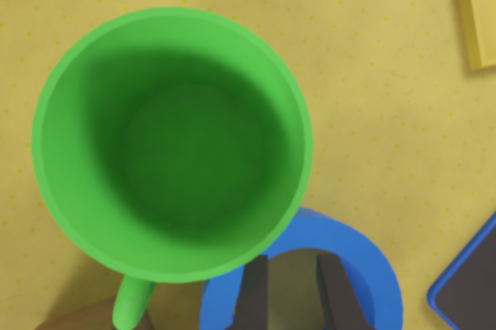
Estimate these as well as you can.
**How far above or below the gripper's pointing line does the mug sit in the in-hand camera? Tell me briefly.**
About 31 millimetres up.

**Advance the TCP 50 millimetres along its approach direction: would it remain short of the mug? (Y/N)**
Y

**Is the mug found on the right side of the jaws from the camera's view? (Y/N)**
N

